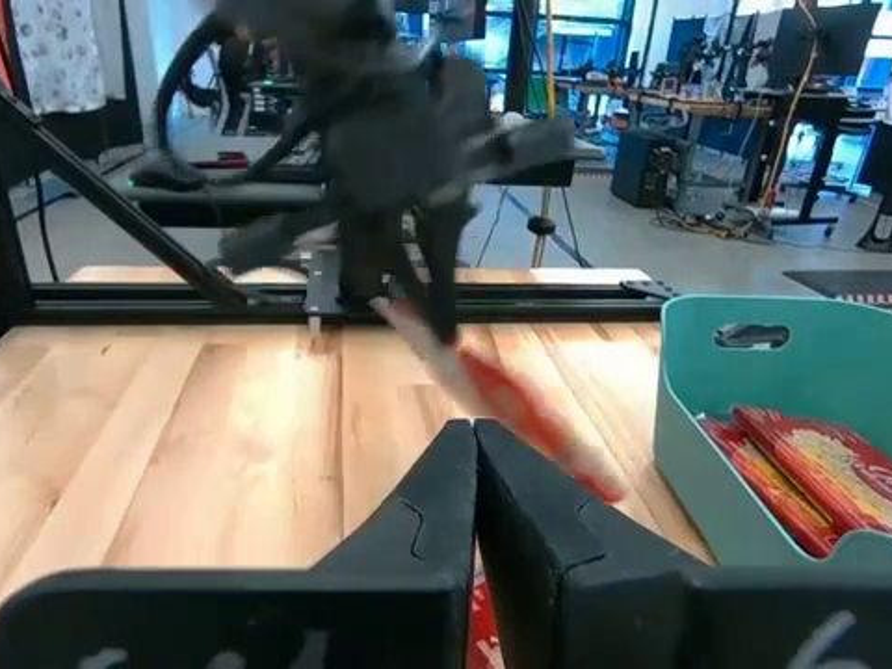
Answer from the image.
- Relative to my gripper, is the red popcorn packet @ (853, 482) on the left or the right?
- Right.
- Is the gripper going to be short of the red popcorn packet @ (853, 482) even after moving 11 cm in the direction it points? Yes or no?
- Yes.
